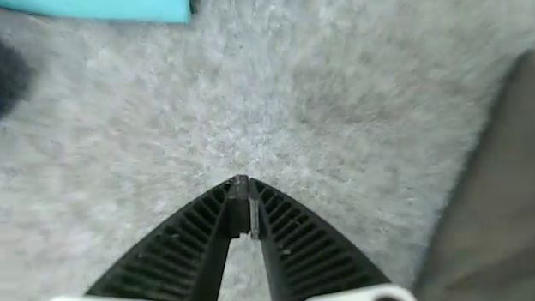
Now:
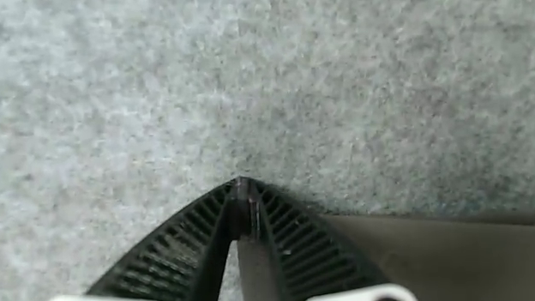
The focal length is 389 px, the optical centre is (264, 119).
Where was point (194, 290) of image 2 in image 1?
on the gripper
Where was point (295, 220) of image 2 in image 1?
on the gripper
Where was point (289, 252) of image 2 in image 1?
on the gripper
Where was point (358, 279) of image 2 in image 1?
on the gripper
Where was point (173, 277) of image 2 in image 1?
on the gripper
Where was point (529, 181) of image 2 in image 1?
out of view
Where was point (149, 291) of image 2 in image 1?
on the gripper
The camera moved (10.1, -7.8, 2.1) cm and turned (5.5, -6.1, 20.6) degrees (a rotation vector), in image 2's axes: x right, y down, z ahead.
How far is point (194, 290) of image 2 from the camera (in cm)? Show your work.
In image 1: it moves with the camera, so can't triangulate
Estimated depth: about 8.0 cm
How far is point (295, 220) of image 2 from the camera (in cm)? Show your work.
In image 1: it moves with the camera, so can't triangulate
Estimated depth: about 9.9 cm
